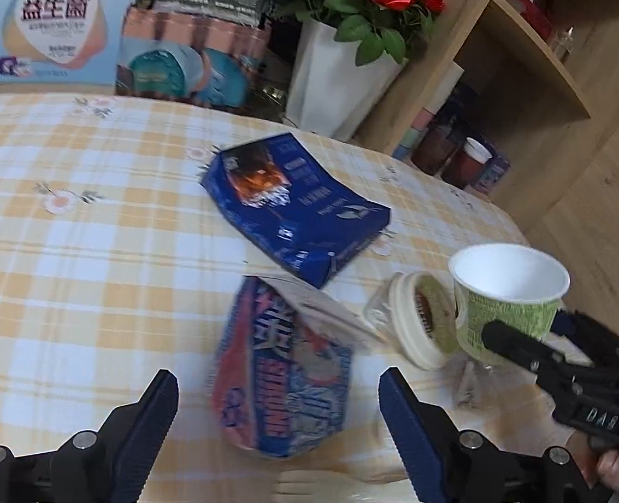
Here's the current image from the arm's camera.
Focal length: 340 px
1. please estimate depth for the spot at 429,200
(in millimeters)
512
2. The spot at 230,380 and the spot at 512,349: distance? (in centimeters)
15.7
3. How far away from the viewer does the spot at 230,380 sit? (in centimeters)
16.7
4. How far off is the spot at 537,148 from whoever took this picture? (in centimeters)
66.0
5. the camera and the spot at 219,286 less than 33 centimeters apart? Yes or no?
Yes.
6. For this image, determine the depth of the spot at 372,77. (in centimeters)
45.2
